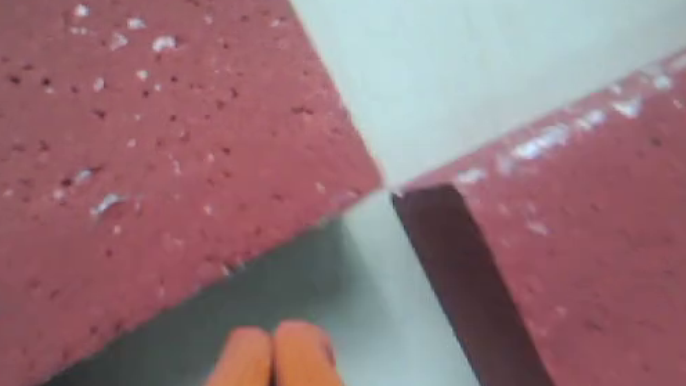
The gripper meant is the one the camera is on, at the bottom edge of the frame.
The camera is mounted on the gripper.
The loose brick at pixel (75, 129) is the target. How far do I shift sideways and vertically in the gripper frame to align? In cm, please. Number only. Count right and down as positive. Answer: [-4.0, -3.6]
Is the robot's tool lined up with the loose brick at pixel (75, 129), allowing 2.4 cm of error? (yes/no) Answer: No
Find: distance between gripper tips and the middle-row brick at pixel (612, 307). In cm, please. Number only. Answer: 8.4
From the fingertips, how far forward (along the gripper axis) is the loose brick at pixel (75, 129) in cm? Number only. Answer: 3.3
